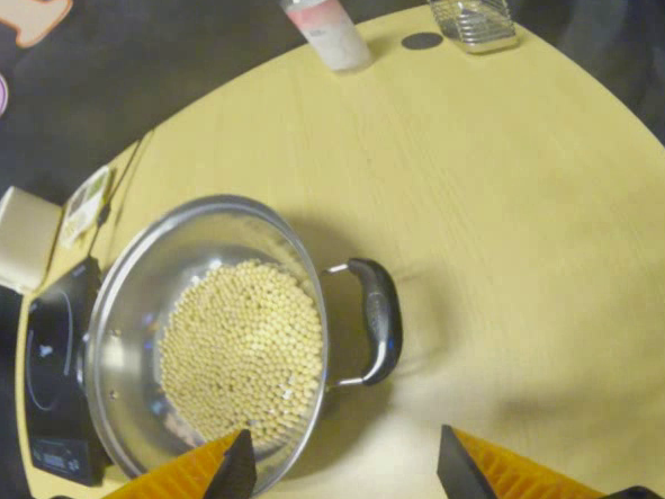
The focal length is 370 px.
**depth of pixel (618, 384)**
about 16.3 centimetres

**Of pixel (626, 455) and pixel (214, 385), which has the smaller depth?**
pixel (626, 455)

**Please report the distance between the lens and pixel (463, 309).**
about 23.6 centimetres

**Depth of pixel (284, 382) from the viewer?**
about 27.1 centimetres

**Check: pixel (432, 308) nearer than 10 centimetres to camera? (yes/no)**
no

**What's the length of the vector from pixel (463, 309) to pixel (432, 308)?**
about 2.2 centimetres

